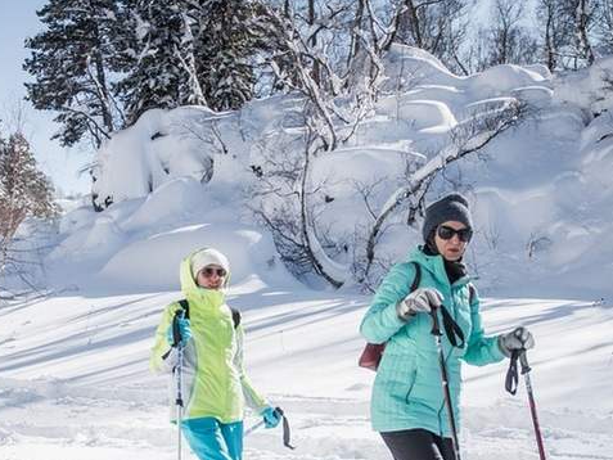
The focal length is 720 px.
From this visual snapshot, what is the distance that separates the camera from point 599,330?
414 inches

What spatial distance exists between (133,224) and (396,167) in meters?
9.14

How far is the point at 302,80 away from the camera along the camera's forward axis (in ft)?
66.6

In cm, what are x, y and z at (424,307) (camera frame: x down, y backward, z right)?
(40, -368, 59)

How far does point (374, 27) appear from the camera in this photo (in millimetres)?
23709

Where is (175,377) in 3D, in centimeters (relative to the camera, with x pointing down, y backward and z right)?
(103, -494, -93)

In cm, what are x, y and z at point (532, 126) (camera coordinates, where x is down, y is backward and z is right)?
(-319, -2318, 701)

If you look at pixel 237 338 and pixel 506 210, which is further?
pixel 506 210

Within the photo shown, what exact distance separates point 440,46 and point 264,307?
2866 cm

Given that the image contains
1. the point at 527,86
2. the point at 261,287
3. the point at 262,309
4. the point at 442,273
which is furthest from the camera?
the point at 527,86

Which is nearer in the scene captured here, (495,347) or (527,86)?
(495,347)

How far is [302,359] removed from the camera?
1055 cm

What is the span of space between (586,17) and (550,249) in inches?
698

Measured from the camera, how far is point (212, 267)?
502 centimetres

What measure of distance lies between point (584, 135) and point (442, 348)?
66.0 ft

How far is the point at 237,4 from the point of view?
2801 centimetres

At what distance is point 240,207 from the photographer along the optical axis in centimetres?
2259

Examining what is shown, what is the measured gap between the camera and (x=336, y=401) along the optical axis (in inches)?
322

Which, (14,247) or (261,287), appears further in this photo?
(14,247)

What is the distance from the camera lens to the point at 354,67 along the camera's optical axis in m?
26.1

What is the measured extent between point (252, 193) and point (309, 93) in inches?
126

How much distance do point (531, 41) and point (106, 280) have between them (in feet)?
112

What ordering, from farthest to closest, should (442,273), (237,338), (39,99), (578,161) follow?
(39,99) > (578,161) > (237,338) > (442,273)
